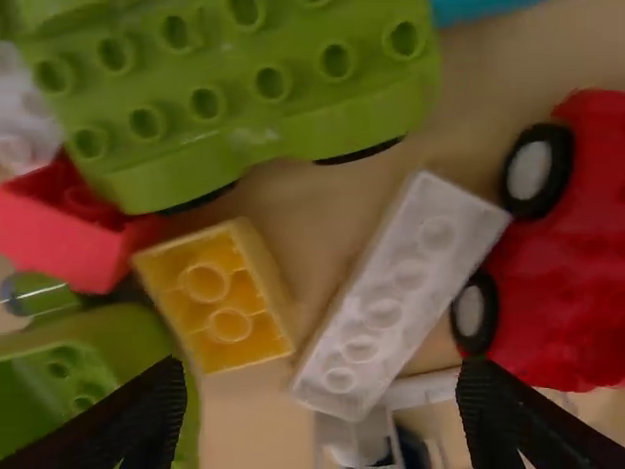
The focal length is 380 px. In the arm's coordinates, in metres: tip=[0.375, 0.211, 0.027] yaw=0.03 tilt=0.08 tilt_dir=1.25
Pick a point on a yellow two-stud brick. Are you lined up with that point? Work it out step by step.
Yellow two-stud brick: at (217, 294)
Where the gripper would land: (318, 281)
Error right in the image ≈ -0.031 m
Error up in the image ≈ 0.009 m (as if seen from straight overhead; perspective puts the point's pixel below the landing spot)
Image right, in the arm's axes = (cos(yaw), sin(yaw)) = (cos(0.03), sin(0.03)) = (1.000, 0.030)
Image up, in the arm's axes = (-sin(yaw), cos(yaw)) = (-0.030, 1.000)
Move = error right × image right + error up × image up = -0.031 × (1.000, 0.030) + 0.009 × (-0.030, 1.000) = (-0.031, 0.008) m
Target = tip + move = (0.375, 0.211) + (-0.031, 0.008) = (0.344, 0.219) m
Length of the move = √((-0.031)² + 0.008²) = 0.032 m
Lined up (within 0.02 m)? 0.032 ≥ 0.02, so no
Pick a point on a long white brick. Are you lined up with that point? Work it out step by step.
Long white brick: at (395, 294)
Where the gripper would land: (318, 281)
Error right in the image ≈ 0.026 m
Error up in the image ≈ 0.003 m
Image right, in the arm's axes = (cos(yaw), sin(yaw)) = (cos(0.03), sin(0.03)) = (1.000, 0.030)
Image up, in the arm's axes = (-sin(yaw), cos(yaw)) = (-0.030, 1.000)
Move = error right × image right + error up × image up = 0.026 × (1.000, 0.030) + 0.003 × (-0.030, 1.000) = (0.026, 0.004) m
Target = tip + move = (0.375, 0.211) + (0.026, 0.004) = (0.401, 0.215) m
Length of the move = √(0.026² + 0.004²) = 0.026 m
Lined up (within 0.02 m)? 0.026 ≥ 0.02, so no
